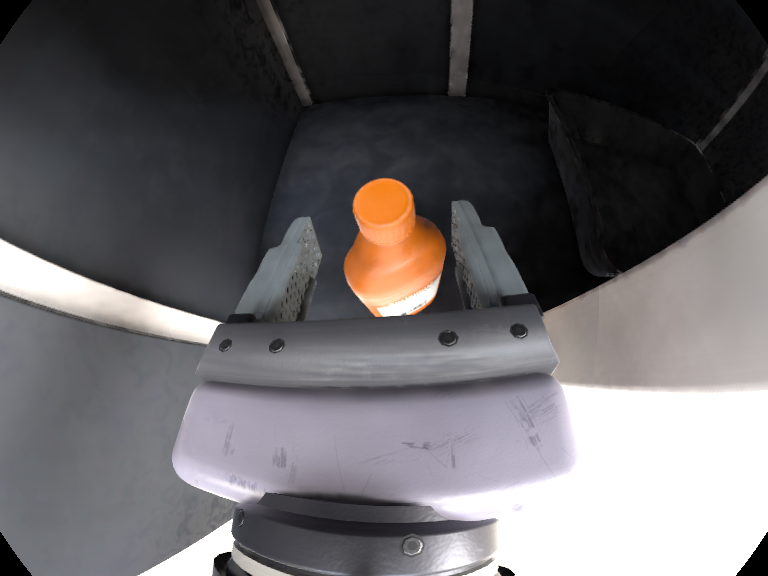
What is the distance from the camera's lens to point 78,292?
4.81 inches

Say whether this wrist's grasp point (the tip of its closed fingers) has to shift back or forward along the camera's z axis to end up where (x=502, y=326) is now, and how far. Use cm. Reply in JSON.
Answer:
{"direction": "back", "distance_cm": 8.8}

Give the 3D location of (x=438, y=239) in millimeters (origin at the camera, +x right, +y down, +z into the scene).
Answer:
(47, -42, 231)

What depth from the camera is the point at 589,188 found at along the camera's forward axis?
299mm

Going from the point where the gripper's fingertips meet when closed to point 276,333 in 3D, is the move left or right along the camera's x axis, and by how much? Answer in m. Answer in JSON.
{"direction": "left", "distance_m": 0.028}

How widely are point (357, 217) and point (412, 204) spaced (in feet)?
0.11

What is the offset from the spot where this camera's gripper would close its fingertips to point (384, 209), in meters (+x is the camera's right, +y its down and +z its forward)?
(0.001, -0.015, 0.012)

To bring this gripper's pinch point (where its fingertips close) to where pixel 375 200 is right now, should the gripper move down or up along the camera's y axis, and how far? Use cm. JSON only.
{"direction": "up", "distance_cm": 2.2}

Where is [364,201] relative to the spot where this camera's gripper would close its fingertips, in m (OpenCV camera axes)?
(-0.011, -0.021, 0.016)

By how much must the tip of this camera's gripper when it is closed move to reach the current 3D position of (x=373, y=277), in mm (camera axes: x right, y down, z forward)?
(-8, 24, 71)

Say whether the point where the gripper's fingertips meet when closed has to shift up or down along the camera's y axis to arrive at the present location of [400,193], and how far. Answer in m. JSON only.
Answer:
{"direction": "up", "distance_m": 0.026}

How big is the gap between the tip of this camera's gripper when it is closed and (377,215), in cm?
1.6

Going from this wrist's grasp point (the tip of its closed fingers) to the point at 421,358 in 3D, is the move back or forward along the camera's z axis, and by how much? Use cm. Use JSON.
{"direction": "back", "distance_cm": 9.1}

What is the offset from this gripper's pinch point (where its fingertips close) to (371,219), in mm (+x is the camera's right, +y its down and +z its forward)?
(-7, -8, 11)

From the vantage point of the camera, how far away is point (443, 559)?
2.6 cm

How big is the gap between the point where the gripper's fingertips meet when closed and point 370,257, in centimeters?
5.6

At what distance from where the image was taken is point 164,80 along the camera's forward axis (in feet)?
0.60

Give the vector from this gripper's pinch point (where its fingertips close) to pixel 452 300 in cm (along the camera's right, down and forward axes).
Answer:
(10.2, 5.1, 24.4)

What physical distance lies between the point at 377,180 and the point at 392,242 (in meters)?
0.04

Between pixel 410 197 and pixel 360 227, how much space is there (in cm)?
3.8
